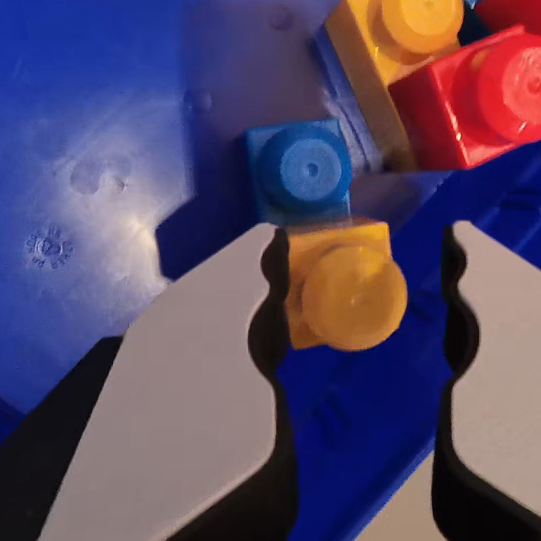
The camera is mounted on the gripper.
Q: Let me know the depth of the blue one-stud block near x=302, y=170. Measure in inches. Leave out the unit.
A: 6.6
Q: Depth estimate for the small yellow one-stud block near x=346, y=283, please. Measure in inches. Leave out the unit.
A: 5.5
Q: Which is nearer in depth, the point at x=114, y=47 or the point at x=122, y=391?
A: point at x=122, y=391
Q: Need the camera-distance difference: the point at x=7, y=104 minus the point at x=99, y=412. Measure in inches. Leave out the unit.
A: 5.0
Q: Can you see whether the point at x=144, y=329 or the point at x=386, y=99 is farther from the camera?
A: point at x=386, y=99
